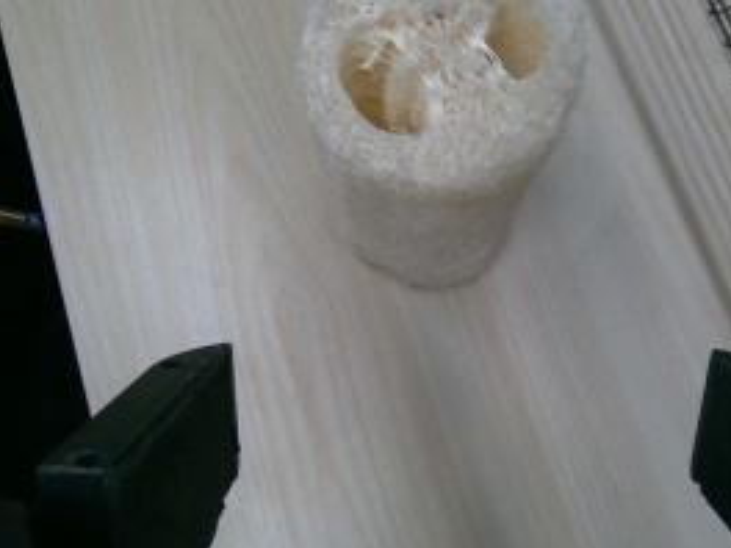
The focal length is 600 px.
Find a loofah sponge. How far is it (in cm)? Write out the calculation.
Location: (441, 78)
Edges: (322, 143), (552, 143)
Size in pixels = 552 − 322 = 230 px
Actual size ≈ 4.9 cm
Depth = focal length × actual size / size in pixels = 600 × 4.9 / 230 = 12.8 cm
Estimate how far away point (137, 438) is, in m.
0.069
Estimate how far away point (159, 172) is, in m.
0.209
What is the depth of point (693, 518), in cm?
18.2
